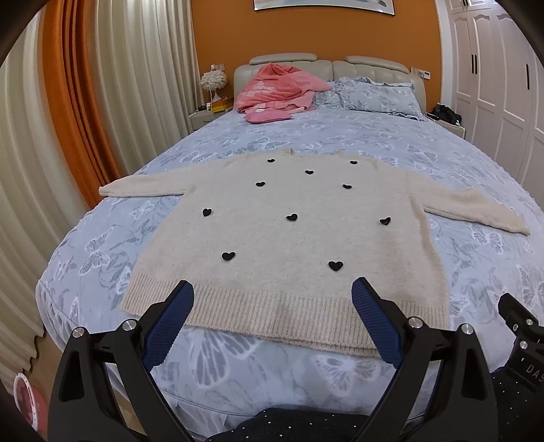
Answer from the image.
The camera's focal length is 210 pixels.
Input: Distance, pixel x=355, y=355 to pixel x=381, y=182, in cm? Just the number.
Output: 39.6
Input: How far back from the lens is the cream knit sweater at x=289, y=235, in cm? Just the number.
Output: 33.9
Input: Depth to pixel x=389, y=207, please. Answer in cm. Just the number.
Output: 36.5
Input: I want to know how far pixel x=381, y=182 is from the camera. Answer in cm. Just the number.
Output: 44.4
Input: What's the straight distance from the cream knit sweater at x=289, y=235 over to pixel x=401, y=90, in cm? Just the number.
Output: 168.0
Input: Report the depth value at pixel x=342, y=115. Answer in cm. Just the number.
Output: 108.3
